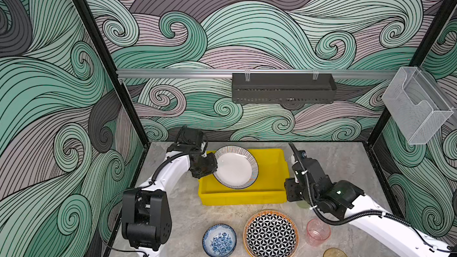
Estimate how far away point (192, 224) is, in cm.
94.5
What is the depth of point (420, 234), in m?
0.451
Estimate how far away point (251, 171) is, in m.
1.001
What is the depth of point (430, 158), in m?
0.879
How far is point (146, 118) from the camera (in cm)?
116.1
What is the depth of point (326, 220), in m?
0.538
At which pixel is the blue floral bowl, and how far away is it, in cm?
(219, 241), 85.5 cm
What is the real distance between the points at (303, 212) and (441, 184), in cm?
49.3
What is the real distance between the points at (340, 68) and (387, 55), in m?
0.176
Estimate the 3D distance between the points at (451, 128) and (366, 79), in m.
0.369
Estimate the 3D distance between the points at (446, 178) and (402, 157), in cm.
23.9
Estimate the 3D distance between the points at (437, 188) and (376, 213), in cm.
56.3
